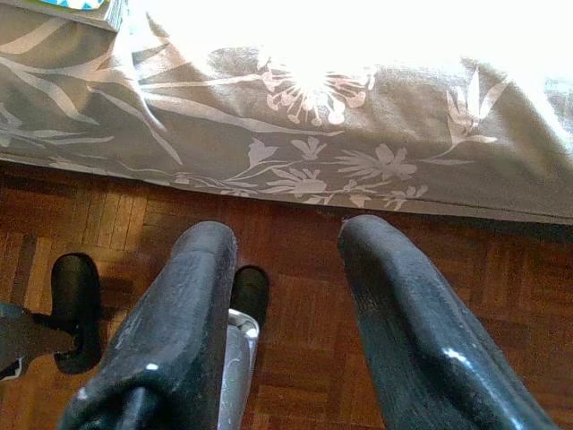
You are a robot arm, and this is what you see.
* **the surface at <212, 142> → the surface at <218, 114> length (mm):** 47
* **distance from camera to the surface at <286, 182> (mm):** 454
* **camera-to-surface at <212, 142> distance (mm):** 354
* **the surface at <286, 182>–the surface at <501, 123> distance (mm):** 240
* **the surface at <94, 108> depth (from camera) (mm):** 316
